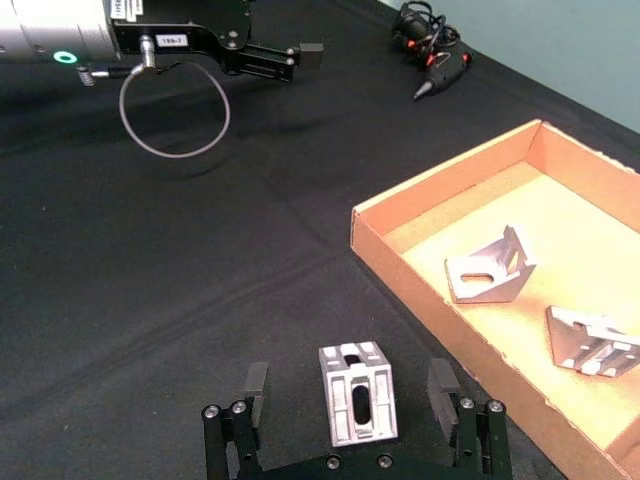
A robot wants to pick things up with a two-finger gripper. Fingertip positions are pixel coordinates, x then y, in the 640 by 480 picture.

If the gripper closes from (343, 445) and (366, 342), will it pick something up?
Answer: No

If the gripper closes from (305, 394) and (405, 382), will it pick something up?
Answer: Yes

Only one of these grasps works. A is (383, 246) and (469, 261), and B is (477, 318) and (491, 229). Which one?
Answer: B

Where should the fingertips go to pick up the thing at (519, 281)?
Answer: [[485, 233], [508, 315]]

